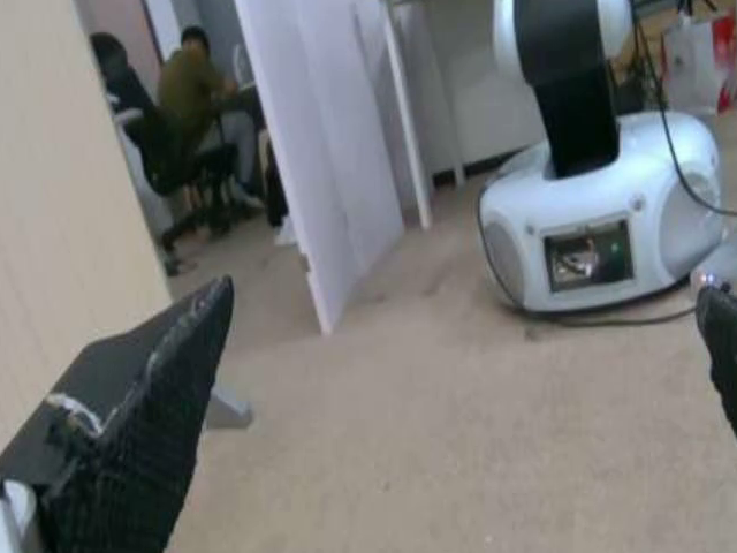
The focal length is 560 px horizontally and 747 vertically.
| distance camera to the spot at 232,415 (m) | 1.34 |
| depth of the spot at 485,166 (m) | 2.58 |
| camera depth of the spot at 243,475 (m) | 1.16 |
